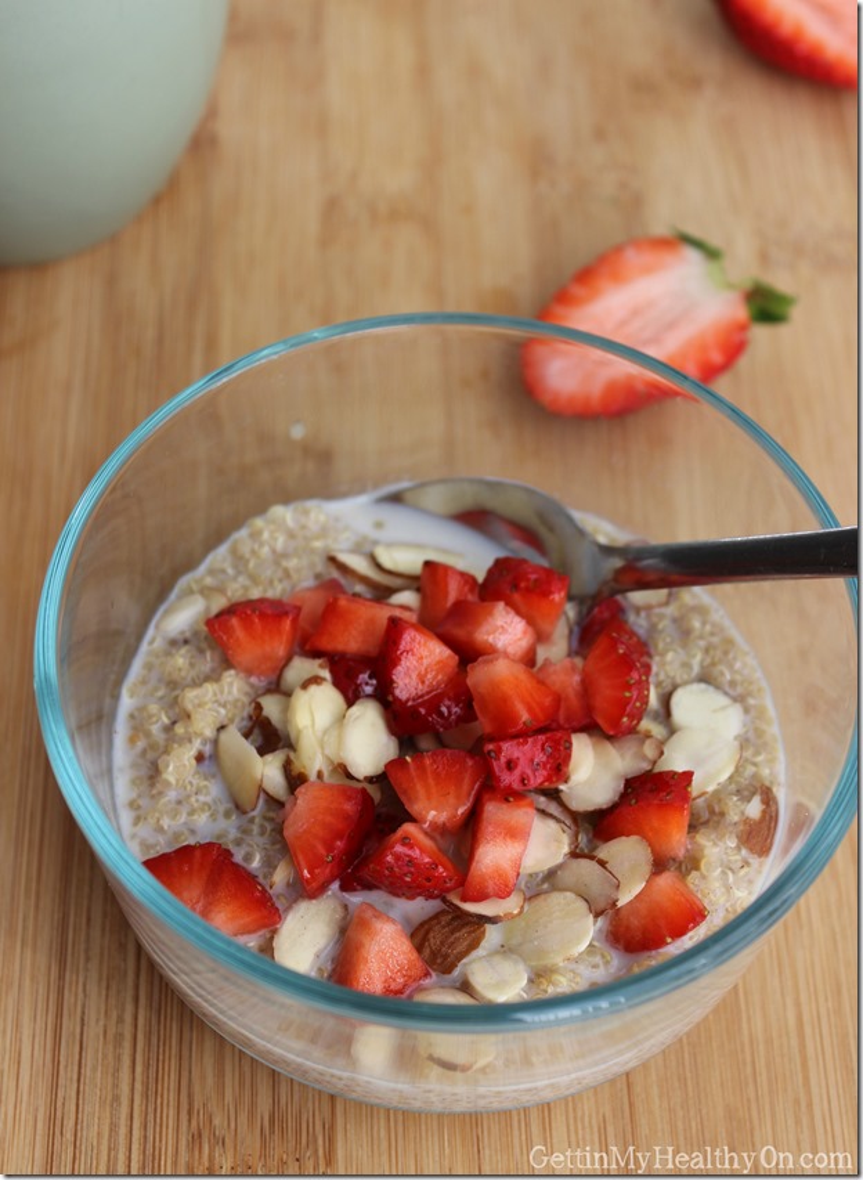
Does the sliced almond at (x=551, y=928) appear closer to the camera than the point at (x=678, y=267) in this picture?
=> yep
Quick one: depth of the point at (x=465, y=865)?
=> about 36.5 cm
Looking at this photo, what's the depth of the point at (x=683, y=274)?
=> about 46.0 cm
i need the depth for the point at (x=634, y=183)
=> about 48.5 cm
Please compute the straight-line distance between the sliced almond at (x=551, y=928) and the point at (x=678, y=267).
=> about 16.5 cm
